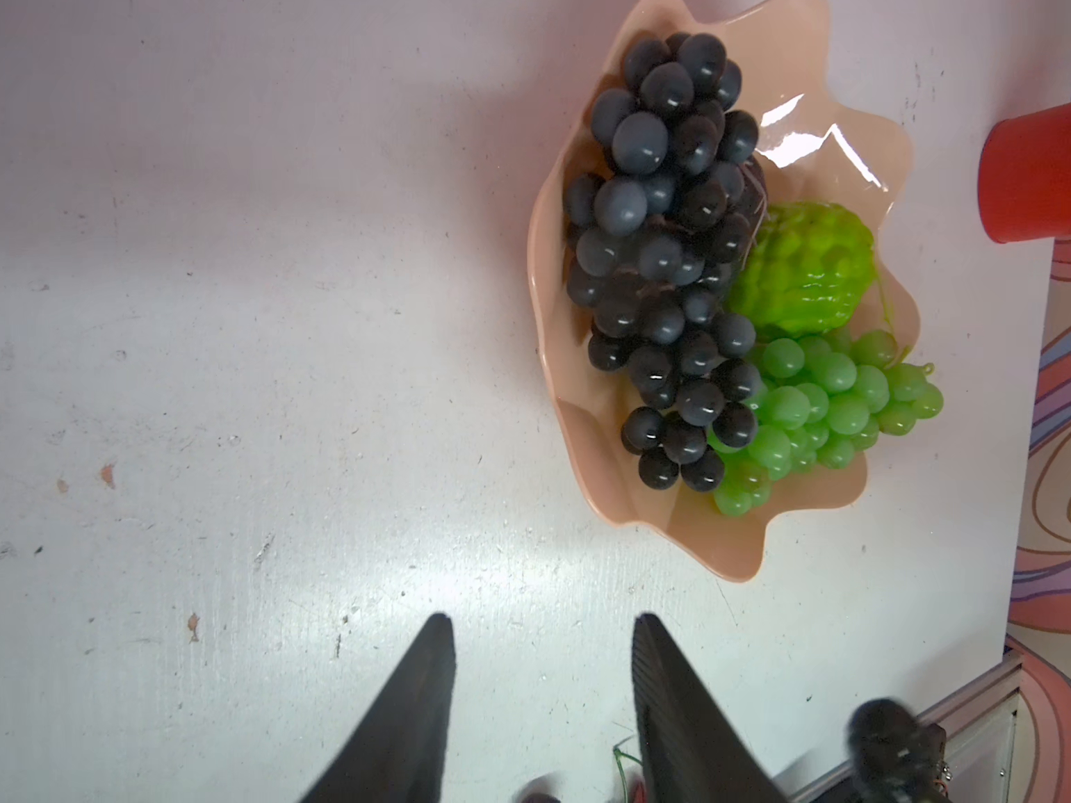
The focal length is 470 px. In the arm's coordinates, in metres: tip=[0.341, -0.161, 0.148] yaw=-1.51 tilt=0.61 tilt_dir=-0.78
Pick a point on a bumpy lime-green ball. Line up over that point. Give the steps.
Bumpy lime-green ball: at (810, 271)
Spot straight below the gripper: (400, 477)
Error right in the picture ~ 0.175 m
Error up in the picture ~ 0.089 m
Picture right, in the arm's axes = (cos(yaw), sin(yaw)) = (cos(-1.51), sin(-1.51)) = (0.061, -0.998)
Picture up, in the arm's axes = (-sin(yaw), cos(yaw)) = (0.998, 0.061)
Move = error right * picture right + error up * picture up = 0.175 * (0.061, -0.998) + 0.089 * (0.998, 0.061) = (0.099, -0.169) m
Goal = tip + move = (0.341, -0.161) + (0.099, -0.169) = (0.440, -0.330) m
Distance to move = sqrt(0.099**2 + (-0.169)**2) = 0.196 m
Lined up already (within 0.02 m)? 0.196 >= 0.02, so no
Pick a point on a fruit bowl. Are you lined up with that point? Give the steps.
Fruit bowl: at (832, 152)
Spot straight below the gripper: (400, 477)
Error right in the picture ~ 0.226 m
Error up in the picture ~ 0.156 m
Picture right, in the arm's axes = (cos(yaw), sin(yaw)) = (cos(-1.51), sin(-1.51)) = (0.061, -0.998)
Picture up, in the arm's axes = (-sin(yaw), cos(yaw)) = (0.998, 0.061)
Move = error right * picture right + error up * picture up = 0.226 * (0.061, -0.998) + 0.156 * (0.998, 0.061) = (0.169, -0.216) m
Goal = tip + move = (0.341, -0.161) + (0.169, -0.216) = (0.510, -0.377) m
Distance to move = sqrt(0.169**2 + (-0.216)**2) = 0.274 m
Lined up (within 0.02 m)? 0.274 >= 0.02, so no
